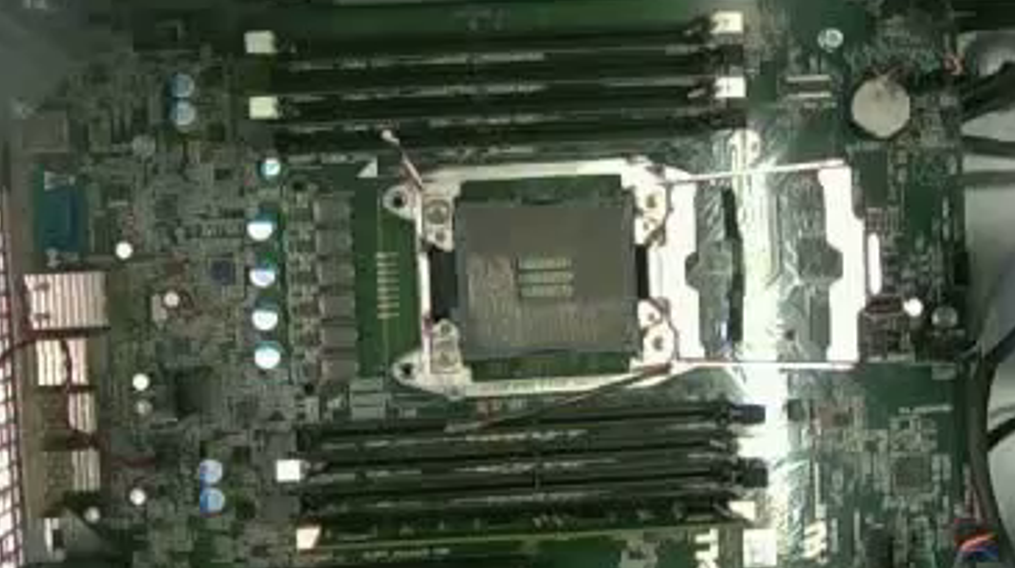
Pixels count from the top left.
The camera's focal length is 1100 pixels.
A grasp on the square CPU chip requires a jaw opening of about 5.8 centimeters.
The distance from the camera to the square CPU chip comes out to 35.8 centimeters.
